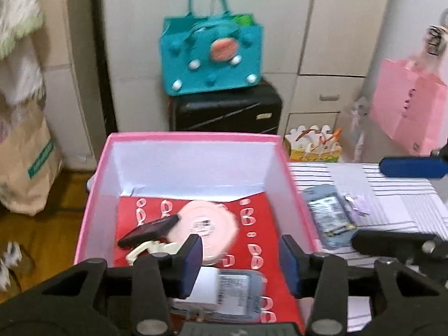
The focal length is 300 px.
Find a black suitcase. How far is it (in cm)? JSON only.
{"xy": [226, 112], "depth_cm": 88.5}
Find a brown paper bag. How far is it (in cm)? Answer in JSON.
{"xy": [20, 160], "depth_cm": 81.2}
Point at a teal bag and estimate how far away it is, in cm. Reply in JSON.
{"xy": [212, 54], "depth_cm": 76.7}
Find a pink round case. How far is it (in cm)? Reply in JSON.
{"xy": [208, 226], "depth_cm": 33.2}
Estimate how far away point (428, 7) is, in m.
0.78
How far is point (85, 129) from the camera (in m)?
1.16
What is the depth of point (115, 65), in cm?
90.6
